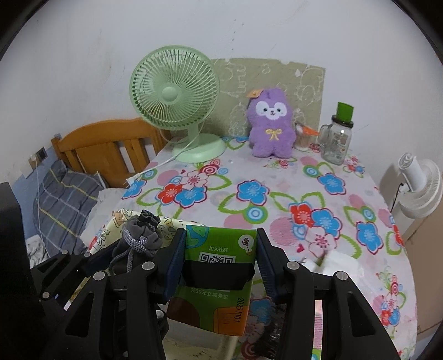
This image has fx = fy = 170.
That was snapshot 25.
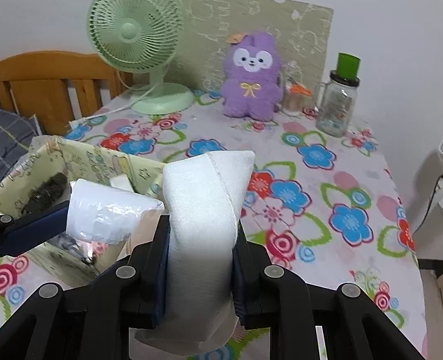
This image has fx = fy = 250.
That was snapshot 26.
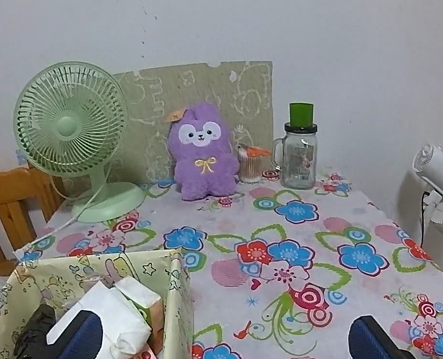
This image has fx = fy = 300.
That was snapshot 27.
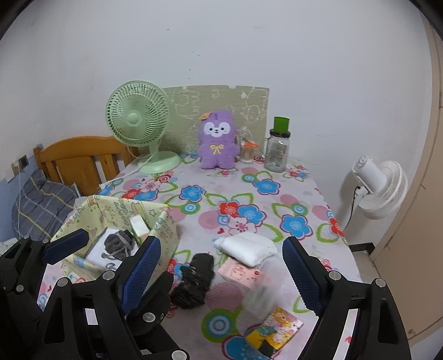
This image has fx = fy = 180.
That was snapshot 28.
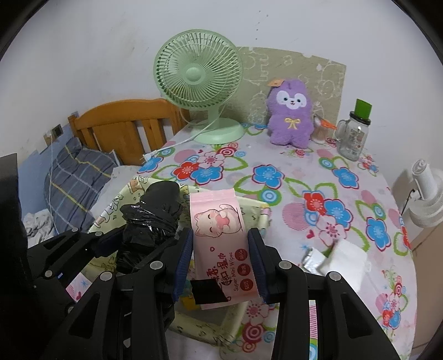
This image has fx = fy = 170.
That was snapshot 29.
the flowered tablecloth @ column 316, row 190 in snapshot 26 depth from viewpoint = 41 centimeters
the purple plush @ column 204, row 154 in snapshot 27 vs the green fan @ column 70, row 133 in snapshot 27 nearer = the green fan
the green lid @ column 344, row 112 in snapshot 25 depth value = 34 centimeters
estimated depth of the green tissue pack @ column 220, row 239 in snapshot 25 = 11 centimeters
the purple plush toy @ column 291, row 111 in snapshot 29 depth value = 41 centimeters
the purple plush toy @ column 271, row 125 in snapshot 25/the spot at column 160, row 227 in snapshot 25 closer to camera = the spot at column 160, row 227 in snapshot 25
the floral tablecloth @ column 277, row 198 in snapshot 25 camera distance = 35 centimeters
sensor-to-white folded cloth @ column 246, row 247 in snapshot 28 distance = 27 centimeters
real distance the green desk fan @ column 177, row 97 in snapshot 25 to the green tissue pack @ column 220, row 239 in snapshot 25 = 33 centimeters
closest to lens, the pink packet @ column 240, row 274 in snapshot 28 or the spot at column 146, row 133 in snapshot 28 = the pink packet @ column 240, row 274 in snapshot 28
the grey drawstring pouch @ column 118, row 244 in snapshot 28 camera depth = 28 centimeters
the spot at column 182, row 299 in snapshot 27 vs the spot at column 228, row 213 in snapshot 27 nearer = the spot at column 182, row 299 in snapshot 27
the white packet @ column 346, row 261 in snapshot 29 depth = 17 centimeters
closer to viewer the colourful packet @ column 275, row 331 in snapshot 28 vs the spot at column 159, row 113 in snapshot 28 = the colourful packet @ column 275, row 331 in snapshot 28
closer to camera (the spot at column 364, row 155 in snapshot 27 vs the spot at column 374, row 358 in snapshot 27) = the spot at column 374, row 358 in snapshot 27
